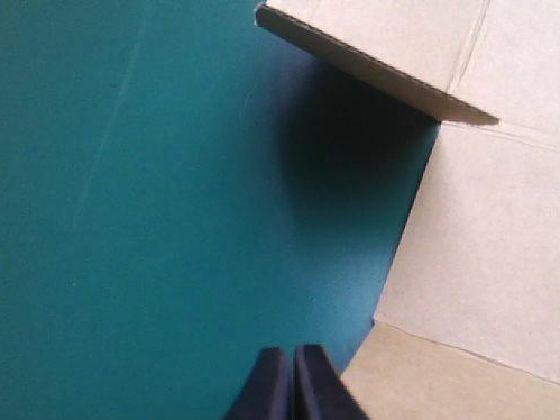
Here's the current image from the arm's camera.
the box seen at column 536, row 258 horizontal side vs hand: right
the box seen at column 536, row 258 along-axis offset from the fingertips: 10.0 centimetres
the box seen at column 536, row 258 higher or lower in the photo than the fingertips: higher
